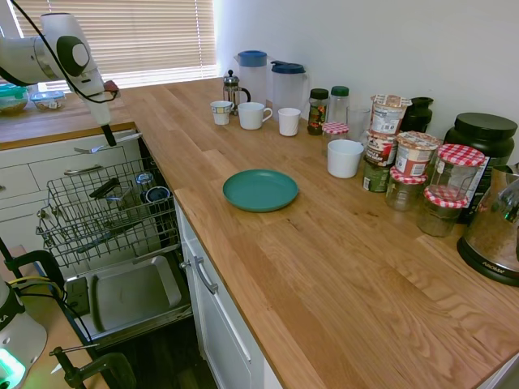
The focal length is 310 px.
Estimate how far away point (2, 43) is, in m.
0.669
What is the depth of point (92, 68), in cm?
81.6
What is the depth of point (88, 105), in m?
0.800
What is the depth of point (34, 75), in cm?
71.1
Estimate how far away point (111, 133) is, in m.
0.939
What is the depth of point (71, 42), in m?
0.708
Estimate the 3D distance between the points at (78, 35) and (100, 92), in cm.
13.7
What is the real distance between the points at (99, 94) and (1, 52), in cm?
20.1
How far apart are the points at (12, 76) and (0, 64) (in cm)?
3.2
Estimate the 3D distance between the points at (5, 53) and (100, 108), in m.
0.210
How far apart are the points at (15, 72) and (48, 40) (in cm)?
10.5
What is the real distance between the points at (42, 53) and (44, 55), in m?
0.004
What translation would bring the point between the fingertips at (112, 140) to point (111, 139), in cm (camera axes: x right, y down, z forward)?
0.3, 0.0, -1.3
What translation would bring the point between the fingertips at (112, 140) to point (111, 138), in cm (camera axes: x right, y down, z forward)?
0.4, -0.2, -1.4
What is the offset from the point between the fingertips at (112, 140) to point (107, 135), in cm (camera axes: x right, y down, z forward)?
-0.2, -1.0, -2.8
